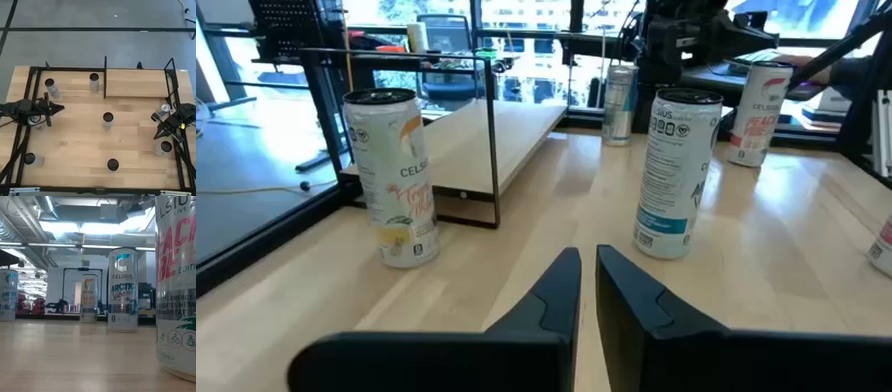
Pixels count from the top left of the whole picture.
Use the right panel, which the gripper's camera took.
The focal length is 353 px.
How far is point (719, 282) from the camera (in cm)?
32.1
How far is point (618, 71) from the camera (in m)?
0.577
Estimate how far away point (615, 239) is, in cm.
37.7
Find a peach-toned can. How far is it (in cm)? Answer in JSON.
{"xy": [397, 180], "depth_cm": 28.3}
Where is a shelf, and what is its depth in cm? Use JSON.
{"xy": [490, 136], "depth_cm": 34.1}
